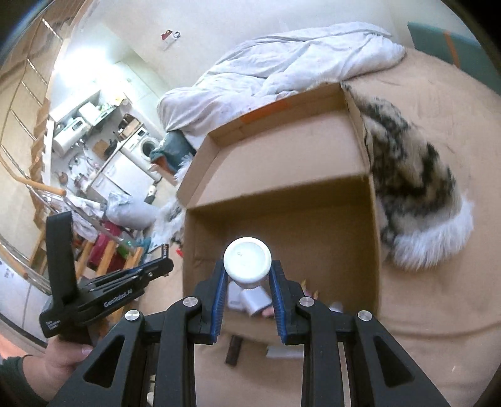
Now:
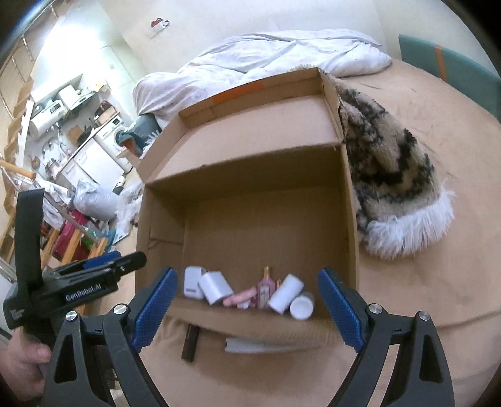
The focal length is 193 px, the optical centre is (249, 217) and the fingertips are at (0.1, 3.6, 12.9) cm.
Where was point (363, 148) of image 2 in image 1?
[389, 165]
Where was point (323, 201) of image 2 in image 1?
[353, 219]
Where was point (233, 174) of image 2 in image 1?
[271, 200]
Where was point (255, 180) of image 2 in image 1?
[290, 202]
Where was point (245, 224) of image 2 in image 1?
[283, 241]
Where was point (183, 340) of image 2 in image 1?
[227, 347]
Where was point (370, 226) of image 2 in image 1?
[396, 241]
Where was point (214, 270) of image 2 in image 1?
[255, 284]
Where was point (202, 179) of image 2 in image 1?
[241, 204]
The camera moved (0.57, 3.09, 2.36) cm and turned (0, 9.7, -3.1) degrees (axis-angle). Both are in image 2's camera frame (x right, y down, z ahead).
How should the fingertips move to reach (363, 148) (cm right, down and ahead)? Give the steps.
Match in image 1: (389, 165)
Lens distortion: too large to triangulate
Depth: about 22.4 cm
Right of the camera: about 16.1 cm
Down from the camera: about -9.6 cm
Offset = (right, down, depth) - fingertips = (16.1, -9.6, 22.4) - (0.1, 3.6, 12.9) = (16.0, -13.2, 9.5) cm
Would closing now pinch that exact spot? no
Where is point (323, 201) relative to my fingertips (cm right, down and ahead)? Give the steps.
Match in image 1: (353, 219)
Lens distortion: too large to triangulate
Depth: about 25.3 cm
Right of the camera: about 10.3 cm
Down from the camera: about -2.1 cm
Offset = (right, down, depth) - fingertips = (10.3, -2.1, 25.3) - (0.1, 3.6, 12.9) = (10.2, -5.7, 12.4) cm
Would closing now pinch that exact spot? no
